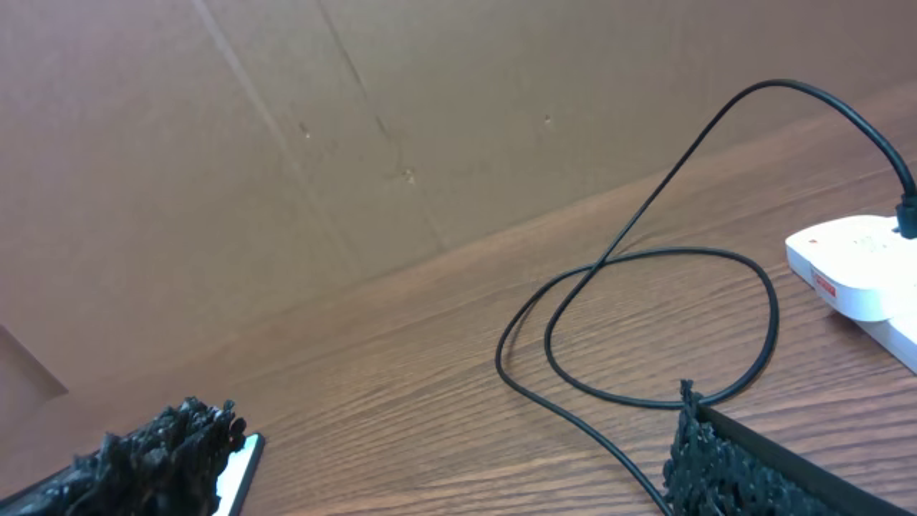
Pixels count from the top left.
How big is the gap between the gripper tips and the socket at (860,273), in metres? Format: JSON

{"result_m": 0.269}

